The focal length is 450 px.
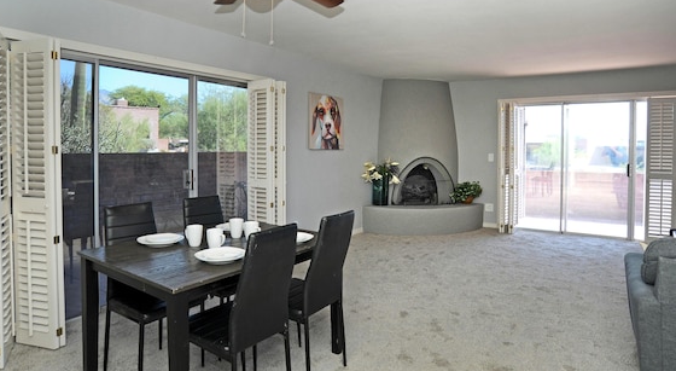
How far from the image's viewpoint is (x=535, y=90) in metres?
6.69

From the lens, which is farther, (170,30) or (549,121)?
(549,121)

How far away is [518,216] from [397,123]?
242 cm

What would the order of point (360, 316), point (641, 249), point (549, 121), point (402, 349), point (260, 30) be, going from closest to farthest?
point (402, 349)
point (360, 316)
point (260, 30)
point (641, 249)
point (549, 121)

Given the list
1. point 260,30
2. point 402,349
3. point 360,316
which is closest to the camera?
point 402,349

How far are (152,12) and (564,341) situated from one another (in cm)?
399

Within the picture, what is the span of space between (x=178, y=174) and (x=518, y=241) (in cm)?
451

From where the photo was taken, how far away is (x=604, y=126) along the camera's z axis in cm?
650

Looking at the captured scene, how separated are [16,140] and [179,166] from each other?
144cm

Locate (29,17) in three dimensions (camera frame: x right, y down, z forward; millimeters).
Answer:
(-2065, -1124, 3090)

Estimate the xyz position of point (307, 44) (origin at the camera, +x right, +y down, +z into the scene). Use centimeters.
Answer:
(-32, -149, 478)

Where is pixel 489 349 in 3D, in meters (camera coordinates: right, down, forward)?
(0.96, 1.03, 2.82)

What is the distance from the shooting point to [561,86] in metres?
6.50

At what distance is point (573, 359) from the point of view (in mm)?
2682

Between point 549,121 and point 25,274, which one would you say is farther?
point 549,121

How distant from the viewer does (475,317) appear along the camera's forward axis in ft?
11.1

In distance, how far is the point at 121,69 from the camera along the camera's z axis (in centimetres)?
374

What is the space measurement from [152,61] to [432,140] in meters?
4.47

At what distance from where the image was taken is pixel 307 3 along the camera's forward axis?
350 cm

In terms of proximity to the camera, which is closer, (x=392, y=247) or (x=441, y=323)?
(x=441, y=323)

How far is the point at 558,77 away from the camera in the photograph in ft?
21.3

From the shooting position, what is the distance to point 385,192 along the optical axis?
683 centimetres

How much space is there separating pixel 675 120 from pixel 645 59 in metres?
1.00
